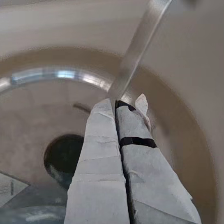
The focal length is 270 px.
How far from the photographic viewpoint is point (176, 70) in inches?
11.59

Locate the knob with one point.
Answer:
(61, 156)

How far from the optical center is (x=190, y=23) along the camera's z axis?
0.324 metres

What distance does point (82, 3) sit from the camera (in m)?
0.313

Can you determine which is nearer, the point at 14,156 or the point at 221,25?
the point at 14,156

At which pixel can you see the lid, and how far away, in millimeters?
(13, 152), 252 millimeters

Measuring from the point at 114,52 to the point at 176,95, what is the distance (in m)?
0.086

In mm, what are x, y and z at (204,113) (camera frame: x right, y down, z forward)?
(90, 1, 268)

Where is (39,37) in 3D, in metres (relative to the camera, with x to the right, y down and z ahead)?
(-0.090, -0.092, 0.324)

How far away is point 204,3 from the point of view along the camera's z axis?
0.326 meters

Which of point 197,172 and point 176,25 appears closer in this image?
point 197,172

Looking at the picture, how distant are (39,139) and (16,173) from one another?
39 millimetres

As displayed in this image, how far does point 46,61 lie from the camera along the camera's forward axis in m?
0.301

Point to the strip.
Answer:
(140,41)

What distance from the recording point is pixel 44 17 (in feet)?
1.050

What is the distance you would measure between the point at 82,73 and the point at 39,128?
0.250 feet

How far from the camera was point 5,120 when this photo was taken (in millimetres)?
269

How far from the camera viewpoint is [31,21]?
1.056 feet

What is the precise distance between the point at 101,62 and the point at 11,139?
0.417 feet

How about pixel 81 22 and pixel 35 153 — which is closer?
pixel 35 153
